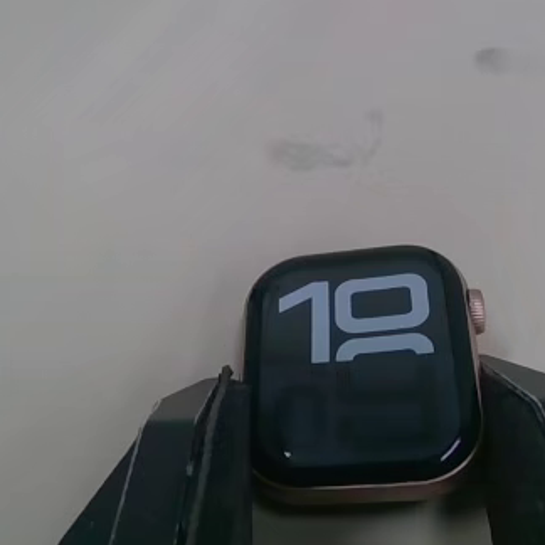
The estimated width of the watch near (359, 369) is 3.2 centimetres.
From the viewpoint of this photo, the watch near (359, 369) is 9.2 centimetres away.
